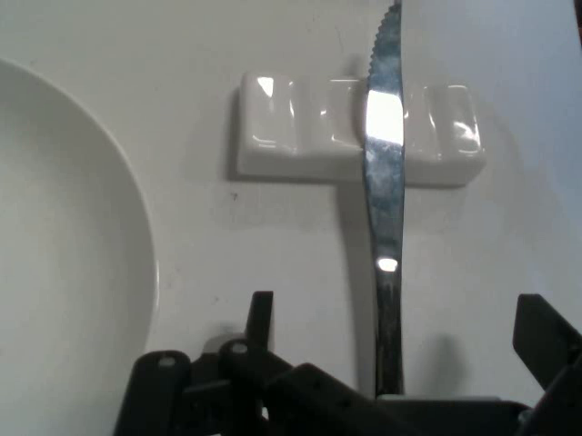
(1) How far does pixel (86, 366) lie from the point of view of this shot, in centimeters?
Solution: ~17.7 centimeters
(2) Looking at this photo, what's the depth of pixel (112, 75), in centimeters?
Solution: ~23.0 centimeters
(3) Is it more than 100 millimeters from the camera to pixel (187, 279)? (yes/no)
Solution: yes
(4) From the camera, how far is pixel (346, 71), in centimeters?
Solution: ~24.9 centimeters
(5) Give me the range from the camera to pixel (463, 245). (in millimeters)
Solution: ~225 millimeters
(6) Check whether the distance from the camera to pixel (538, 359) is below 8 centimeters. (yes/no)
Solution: no
